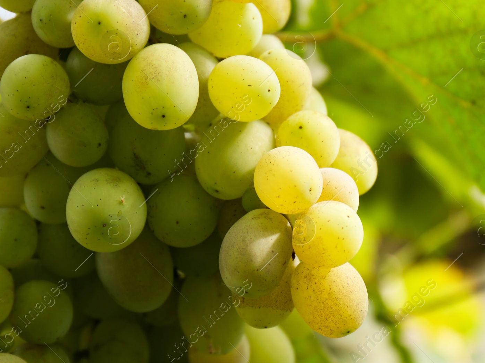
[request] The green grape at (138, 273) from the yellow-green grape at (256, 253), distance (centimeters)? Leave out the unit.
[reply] 3.7
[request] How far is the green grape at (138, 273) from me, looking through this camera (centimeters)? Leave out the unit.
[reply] 20.2
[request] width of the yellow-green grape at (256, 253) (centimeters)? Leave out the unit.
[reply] 1.5
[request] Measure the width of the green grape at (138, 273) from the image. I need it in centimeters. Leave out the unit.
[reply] 1.8
